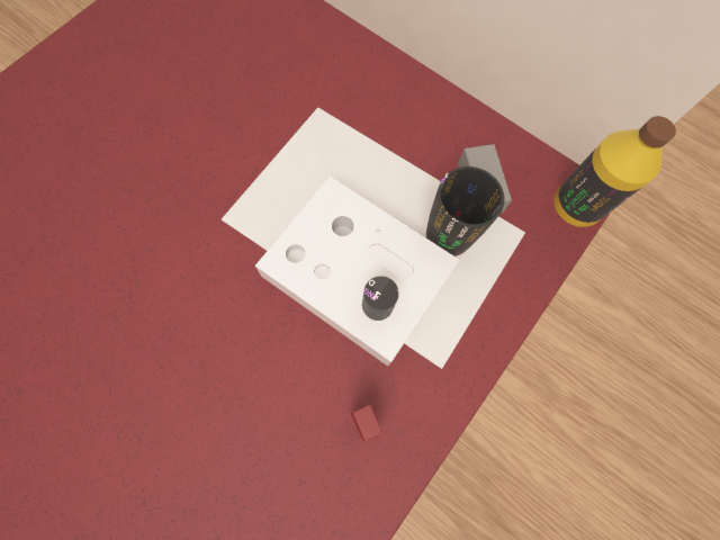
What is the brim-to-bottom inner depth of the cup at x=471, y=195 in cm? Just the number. 10.8
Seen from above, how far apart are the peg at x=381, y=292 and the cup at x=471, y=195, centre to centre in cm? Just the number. 14.7
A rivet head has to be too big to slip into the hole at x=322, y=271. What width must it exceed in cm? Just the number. 2.0
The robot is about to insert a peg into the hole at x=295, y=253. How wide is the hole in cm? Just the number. 2.4
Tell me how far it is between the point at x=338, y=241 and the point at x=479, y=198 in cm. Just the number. 18.1
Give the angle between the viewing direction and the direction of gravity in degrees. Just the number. 18
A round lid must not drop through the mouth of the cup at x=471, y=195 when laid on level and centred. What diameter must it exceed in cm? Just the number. 6.9
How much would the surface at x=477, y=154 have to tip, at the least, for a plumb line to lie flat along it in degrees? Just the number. 90
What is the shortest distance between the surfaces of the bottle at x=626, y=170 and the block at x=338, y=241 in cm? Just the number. 17.4
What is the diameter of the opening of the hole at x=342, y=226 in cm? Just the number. 2.8
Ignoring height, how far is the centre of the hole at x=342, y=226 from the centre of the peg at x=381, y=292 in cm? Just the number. 10.8
